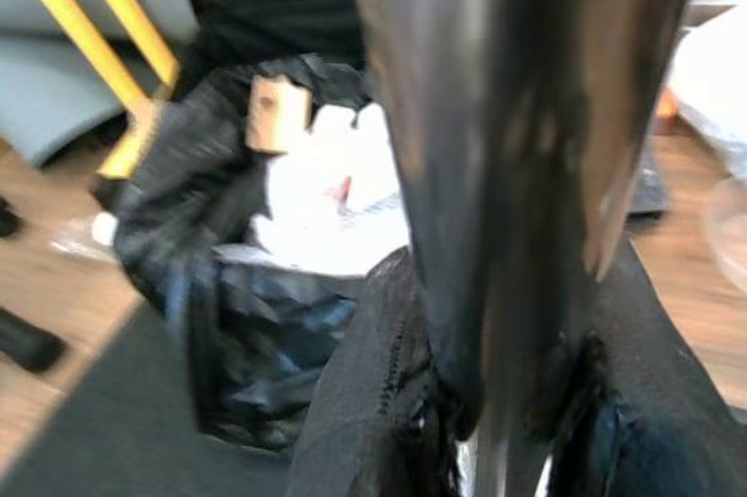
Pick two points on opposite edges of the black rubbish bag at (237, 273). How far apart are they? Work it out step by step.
Real size ≈ 45.9 cm
Opposite edges: (231, 441), (245, 66)
Size in the image = √((245 - 231)² + (441 - 66)²) = 375 px
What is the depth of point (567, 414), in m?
0.066
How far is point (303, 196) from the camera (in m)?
0.632
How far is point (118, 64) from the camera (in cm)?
92.9
